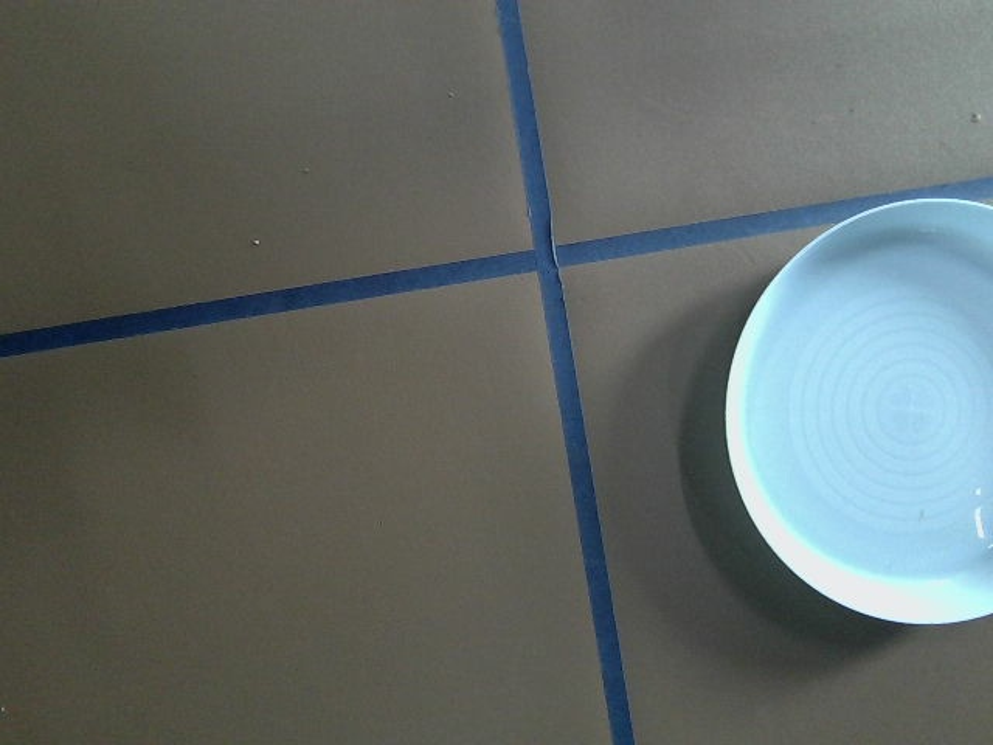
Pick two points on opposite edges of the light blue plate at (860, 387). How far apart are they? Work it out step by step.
True size ≈ 17.1 cm
Opposite edges: (859, 214), (859, 610)
Size in the image = 610 − 214 = 396 px
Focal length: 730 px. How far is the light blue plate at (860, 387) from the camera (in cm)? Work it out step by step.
Depth = focal length × true size ÷ size in the image = 730 × 17.1 ÷ 396 = 31.5 cm
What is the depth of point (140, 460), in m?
0.331
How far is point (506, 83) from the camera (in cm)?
33.0
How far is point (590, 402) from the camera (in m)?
0.336
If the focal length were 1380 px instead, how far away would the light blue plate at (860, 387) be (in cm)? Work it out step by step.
Depth = focal length × true size ÷ size in the image = 1380 × 17.1 ÷ 396 = 59.6 cm
